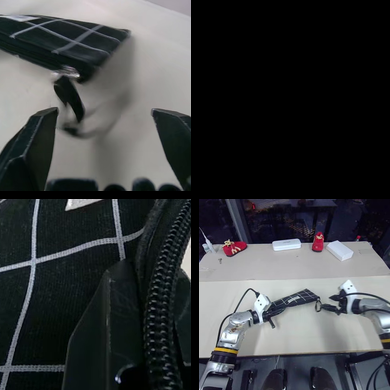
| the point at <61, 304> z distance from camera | 4.3 inches |
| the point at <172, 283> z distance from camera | 2.8 inches |
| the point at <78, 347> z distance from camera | 2.7 inches |
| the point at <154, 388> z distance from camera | 2.4 inches |
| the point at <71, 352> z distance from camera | 2.7 inches |
